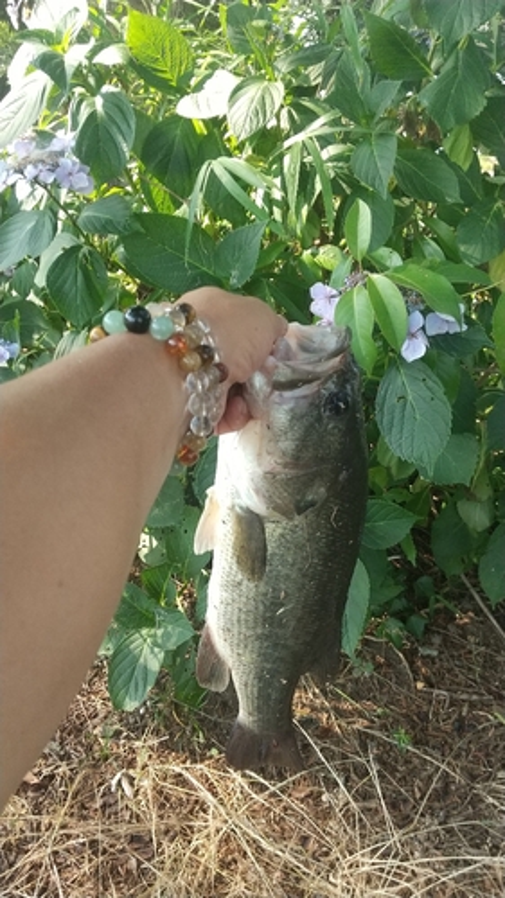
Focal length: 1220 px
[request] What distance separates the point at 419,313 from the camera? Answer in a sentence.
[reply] The estimated depth of the point at 419,313 from the camera is 68.9 cm.
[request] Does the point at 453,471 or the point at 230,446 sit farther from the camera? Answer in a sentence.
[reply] Ranking the point at 453,471 and the point at 230,446 by depth, the farther comes out as the point at 453,471.
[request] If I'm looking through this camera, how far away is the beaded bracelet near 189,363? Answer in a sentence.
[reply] In camera coordinates, the beaded bracelet near 189,363 has a depth of 60.2 cm.
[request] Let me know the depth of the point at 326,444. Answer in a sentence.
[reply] The range from the camera to the point at 326,444 is 67.0 cm.
